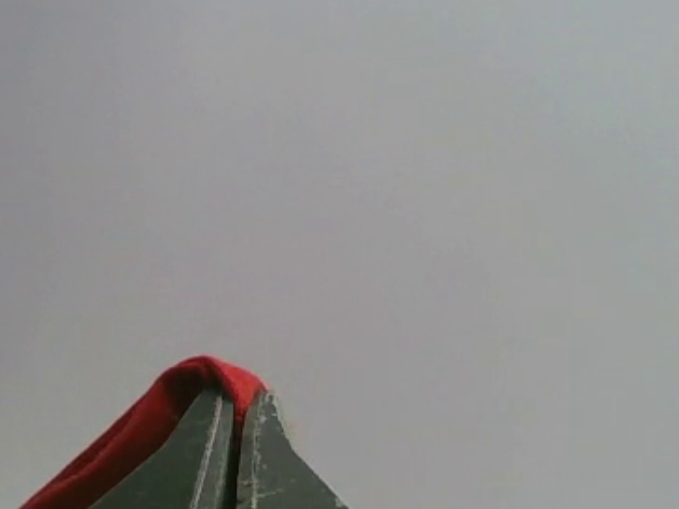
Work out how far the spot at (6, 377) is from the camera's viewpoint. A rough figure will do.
82 cm
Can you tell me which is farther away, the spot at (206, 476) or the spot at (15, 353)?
the spot at (15, 353)
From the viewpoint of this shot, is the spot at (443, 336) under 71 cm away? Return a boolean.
false
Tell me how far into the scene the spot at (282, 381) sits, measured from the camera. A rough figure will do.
88 cm
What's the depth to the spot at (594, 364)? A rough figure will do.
95 cm
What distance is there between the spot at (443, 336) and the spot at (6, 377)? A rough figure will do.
53 cm
